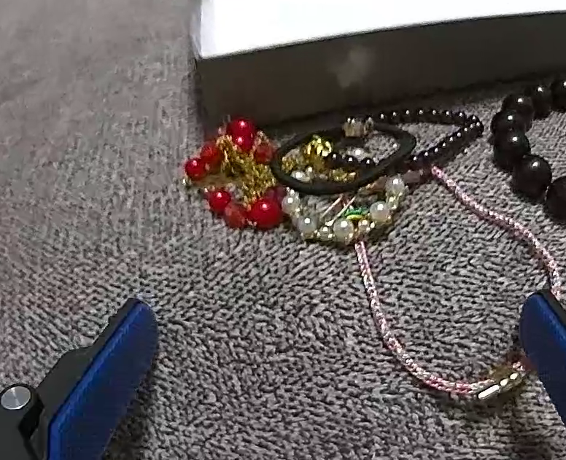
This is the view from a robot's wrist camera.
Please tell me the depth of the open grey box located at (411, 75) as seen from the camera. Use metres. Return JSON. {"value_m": 0.170}
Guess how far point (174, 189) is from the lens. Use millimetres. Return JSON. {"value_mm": 156}
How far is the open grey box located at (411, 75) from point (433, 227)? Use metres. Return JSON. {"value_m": 0.073}
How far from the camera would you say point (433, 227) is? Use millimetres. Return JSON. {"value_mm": 133}
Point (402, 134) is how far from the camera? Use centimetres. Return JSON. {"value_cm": 16.4}
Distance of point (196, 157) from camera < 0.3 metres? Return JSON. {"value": true}
